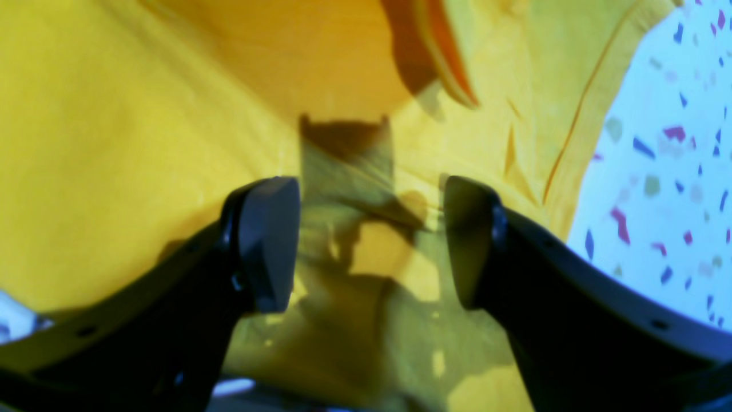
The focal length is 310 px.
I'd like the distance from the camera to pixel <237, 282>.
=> The depth is 0.083 m.
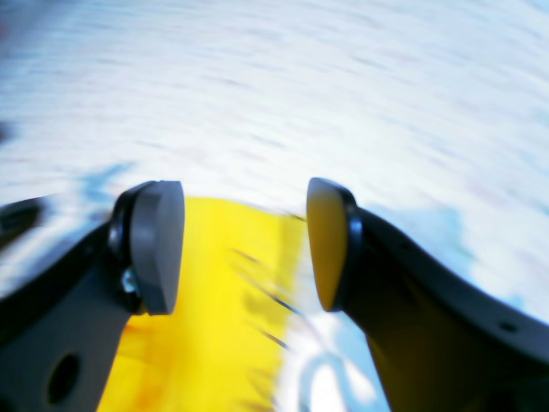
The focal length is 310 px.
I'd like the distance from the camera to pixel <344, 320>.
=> The depth is 0.244 m.
